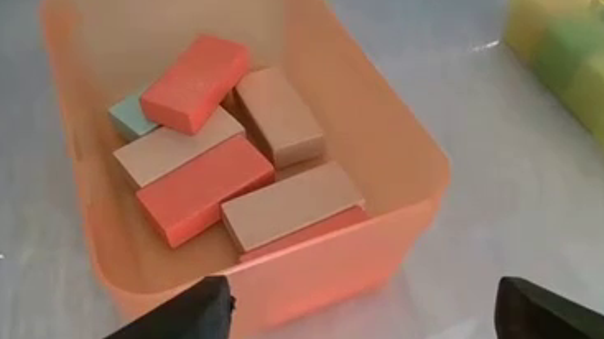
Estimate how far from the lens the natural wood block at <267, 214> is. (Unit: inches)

9.4 inches

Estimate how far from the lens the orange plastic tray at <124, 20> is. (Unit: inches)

10.7 inches

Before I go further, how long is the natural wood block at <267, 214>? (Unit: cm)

6.2 centimetres

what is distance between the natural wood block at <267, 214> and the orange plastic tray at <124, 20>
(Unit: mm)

129 millimetres

